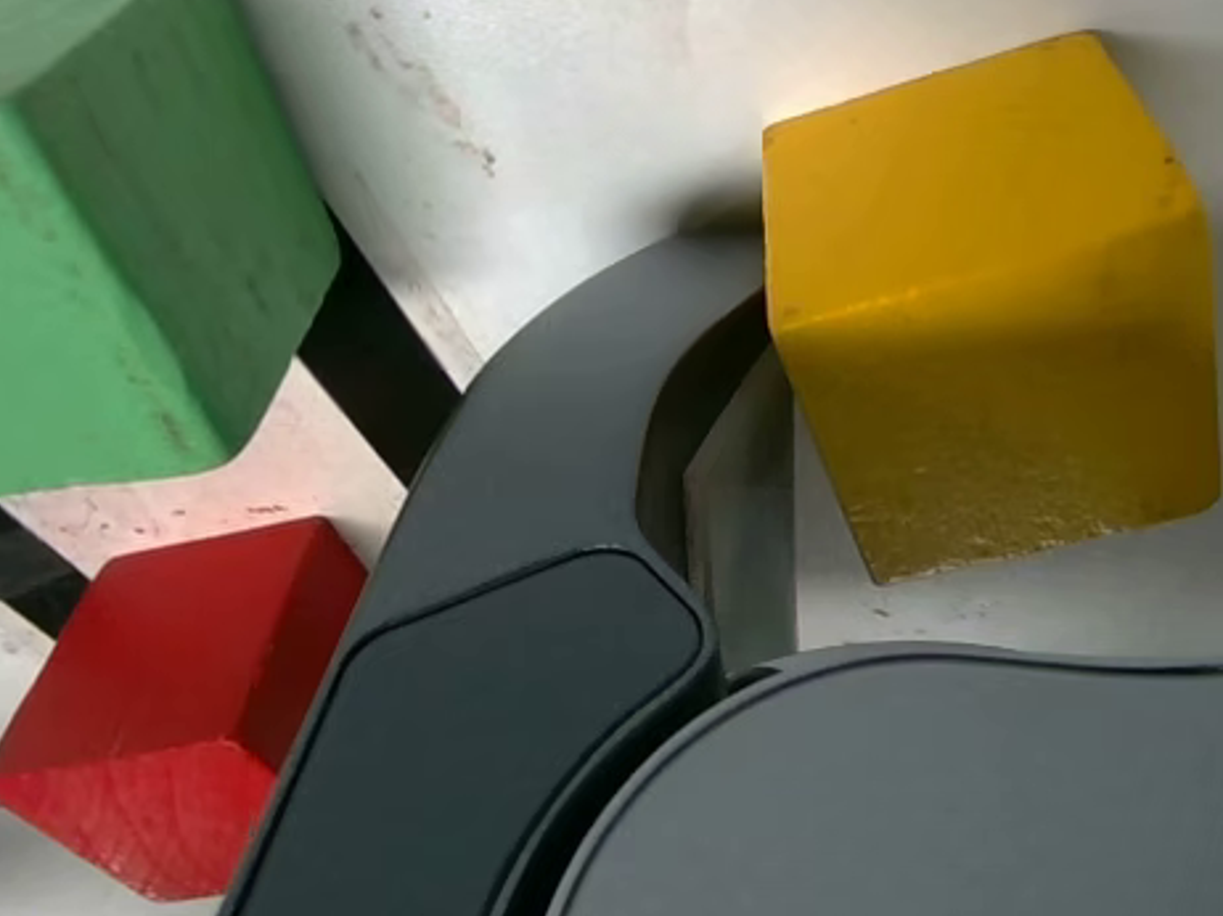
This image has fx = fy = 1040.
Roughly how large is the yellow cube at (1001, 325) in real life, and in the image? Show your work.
True span ≈ 5.1 cm
Edge pixels: (939, 76), (1056, 544)
Span in the image = √((1056 - 939)² + (544 - 76)²) = 482 px
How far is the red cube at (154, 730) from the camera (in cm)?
15.1
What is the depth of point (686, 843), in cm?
5.6
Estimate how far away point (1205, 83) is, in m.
0.12
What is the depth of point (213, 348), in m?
0.10
